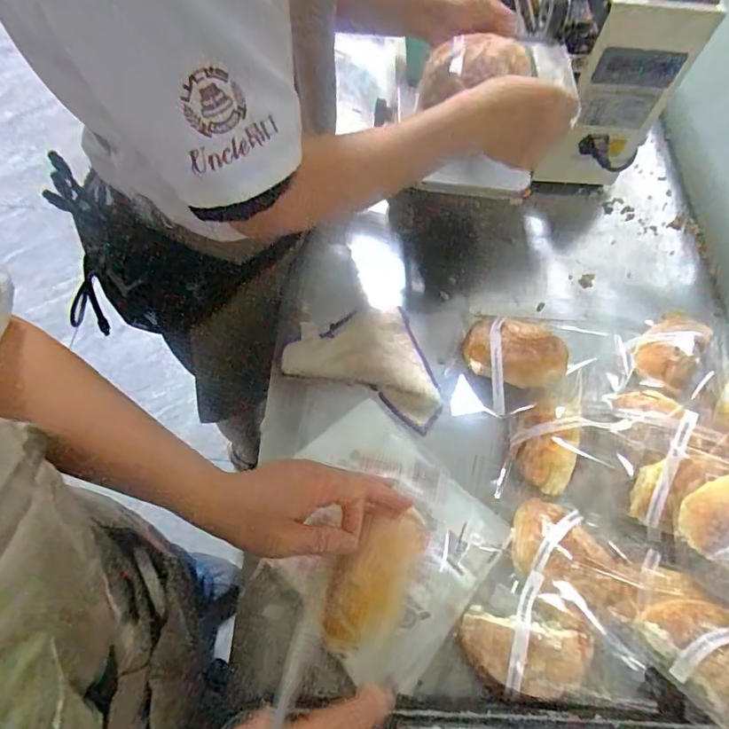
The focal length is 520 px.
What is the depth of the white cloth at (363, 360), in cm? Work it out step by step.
Endpoints: (285, 347), (440, 412)
Real size ≈ 20.6 cm
Size in the image = √((440 − 285)² + (412 − 347)²) = 168 px
Distance = focal length × real size ÷ size in the image = 520 × 20.6 ÷ 168 = 63.8 cm
